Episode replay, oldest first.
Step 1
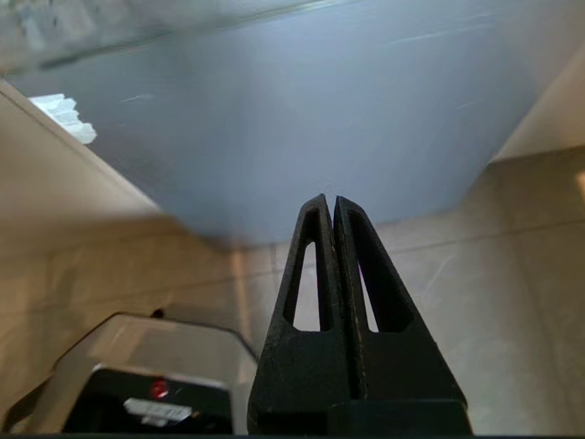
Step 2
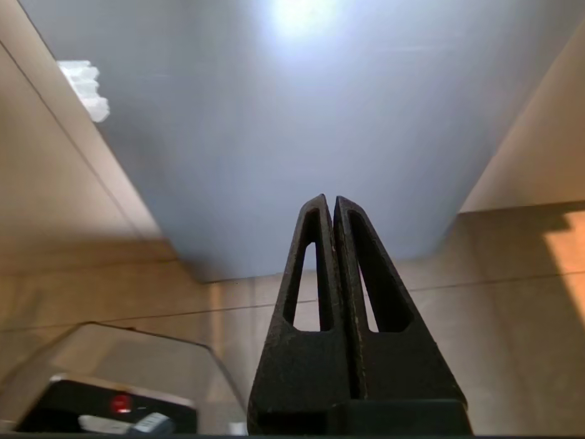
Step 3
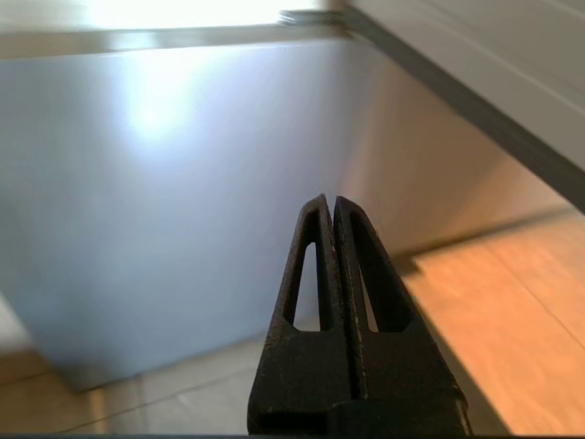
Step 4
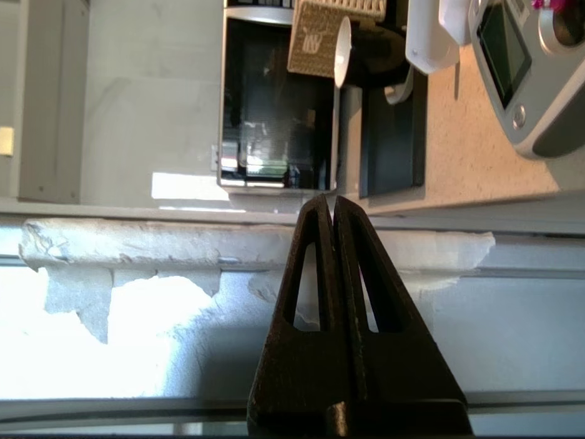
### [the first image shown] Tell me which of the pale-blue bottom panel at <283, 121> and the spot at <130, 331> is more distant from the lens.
The spot at <130, 331>

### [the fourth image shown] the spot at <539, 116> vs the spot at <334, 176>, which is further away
The spot at <334, 176>

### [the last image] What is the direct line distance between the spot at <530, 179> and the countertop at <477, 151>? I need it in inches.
Approx. 4 inches

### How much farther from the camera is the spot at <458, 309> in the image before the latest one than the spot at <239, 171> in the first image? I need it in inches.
24 inches

